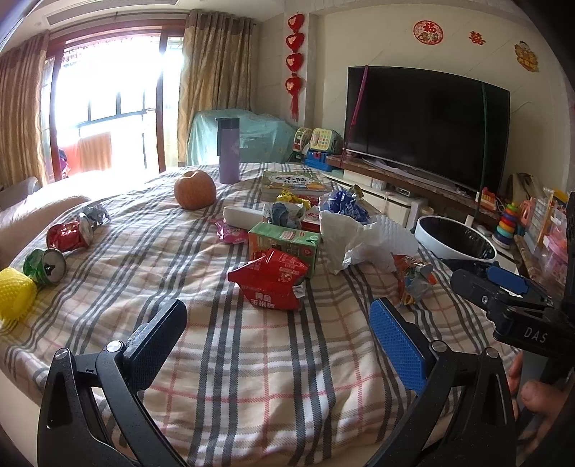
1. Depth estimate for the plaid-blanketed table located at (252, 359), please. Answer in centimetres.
17 cm.
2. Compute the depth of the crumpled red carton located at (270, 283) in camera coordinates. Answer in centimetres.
21 cm.
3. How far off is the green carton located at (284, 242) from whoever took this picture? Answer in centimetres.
26 cm.
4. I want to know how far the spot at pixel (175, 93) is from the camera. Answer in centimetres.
191 cm.
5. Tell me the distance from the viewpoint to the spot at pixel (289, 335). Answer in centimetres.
19 cm.
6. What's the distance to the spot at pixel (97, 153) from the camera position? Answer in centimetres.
251 cm.
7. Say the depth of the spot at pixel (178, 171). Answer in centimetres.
75 cm.
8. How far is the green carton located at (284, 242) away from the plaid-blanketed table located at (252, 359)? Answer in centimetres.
14 cm.
